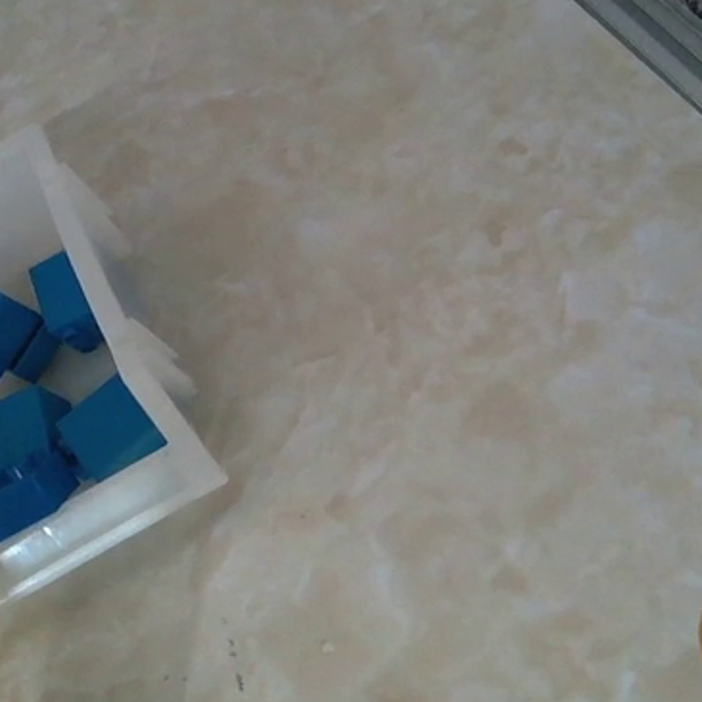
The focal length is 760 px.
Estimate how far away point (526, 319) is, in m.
0.35
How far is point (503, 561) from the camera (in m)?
0.31
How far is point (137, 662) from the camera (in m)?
0.33
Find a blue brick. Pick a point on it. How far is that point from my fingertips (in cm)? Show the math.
Where the fingertips would meet: at (333, 602), depth ≈ 9.3 cm
Blue brick: at (56, 288), depth ≈ 36.6 cm
Ahead = object depth - fingertip depth = 36.6 - 9.3 = 27.3 cm
Right of the fingertips ≈ -13.3 cm
Down from the fingertips ≈ -4.9 cm
Total distance = √(ahead² + right² + down²) = √(27.3² + (-13.3)² + (-4.9)²) = 30.8 cm
